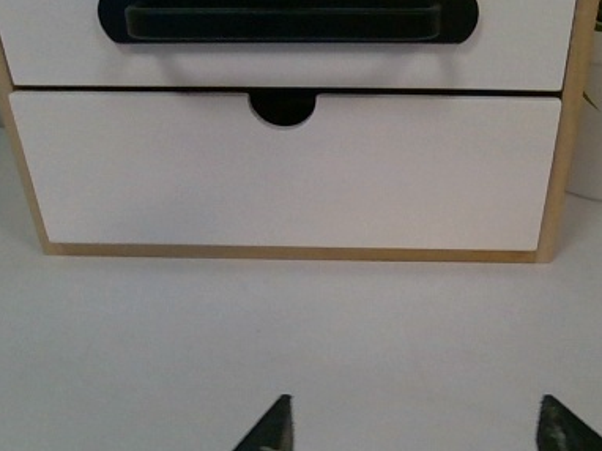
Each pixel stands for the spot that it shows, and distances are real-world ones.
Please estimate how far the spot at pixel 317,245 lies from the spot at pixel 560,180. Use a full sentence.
In the real scene, the spot at pixel 317,245 and the spot at pixel 560,180 are separated by 159 mm, point to point.
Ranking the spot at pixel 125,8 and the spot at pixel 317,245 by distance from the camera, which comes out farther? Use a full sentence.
In terms of distance to the camera, between the spot at pixel 125,8 and the spot at pixel 317,245 the larger belongs to the spot at pixel 317,245.
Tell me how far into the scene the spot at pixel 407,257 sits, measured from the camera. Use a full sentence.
The depth of the spot at pixel 407,257 is 415 mm.
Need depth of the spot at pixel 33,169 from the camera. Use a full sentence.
From the look of it, the spot at pixel 33,169 is 410 mm from the camera.
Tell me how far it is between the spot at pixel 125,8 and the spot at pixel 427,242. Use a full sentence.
In the real scene, the spot at pixel 125,8 and the spot at pixel 427,242 are separated by 223 mm, point to point.
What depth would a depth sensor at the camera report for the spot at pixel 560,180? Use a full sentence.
The camera is separated from the spot at pixel 560,180 by 378 mm.
